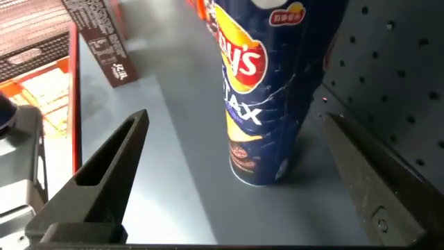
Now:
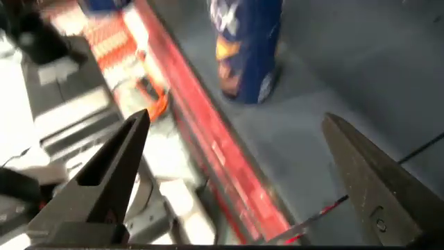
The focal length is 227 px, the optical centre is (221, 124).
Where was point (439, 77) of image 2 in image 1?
out of view
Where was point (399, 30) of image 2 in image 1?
[345, 189]
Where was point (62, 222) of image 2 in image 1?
on the gripper
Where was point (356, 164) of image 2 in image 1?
on the gripper
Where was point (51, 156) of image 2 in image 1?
out of view
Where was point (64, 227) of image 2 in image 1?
on the gripper
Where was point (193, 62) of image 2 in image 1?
hidden
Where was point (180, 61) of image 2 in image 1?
hidden
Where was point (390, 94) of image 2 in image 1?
out of view
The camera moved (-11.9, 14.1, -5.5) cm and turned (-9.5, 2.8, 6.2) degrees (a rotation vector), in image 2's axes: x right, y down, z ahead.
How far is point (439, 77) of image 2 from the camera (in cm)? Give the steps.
In image 1: out of view, so can't triangulate
Estimated depth ≈ 26.7 cm
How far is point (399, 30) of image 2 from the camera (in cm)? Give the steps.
In image 1: (345, 189)
Lens distortion: small
Corrected for the turn = (345, 189) rotated by (9.5, -2.8, -6.2) degrees = (332, 136)
Parallax in y = 136 - 30 = 106 px
Pixels from centre = 136 - 124 = 12 px
Depth = (focal length · move down - pixels from centre · move ahead) / parallax = (227 · 14.1 - 12 · (-5.5)) / 106 = (3200.7 - (-66)) / 106 = 3266.7 / 106 = 30.8 cm
